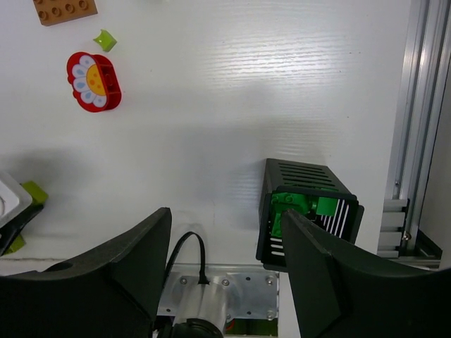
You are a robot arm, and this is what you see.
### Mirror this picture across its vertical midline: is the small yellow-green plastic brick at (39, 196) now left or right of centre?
Right.

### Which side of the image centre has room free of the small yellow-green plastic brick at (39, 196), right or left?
Right.

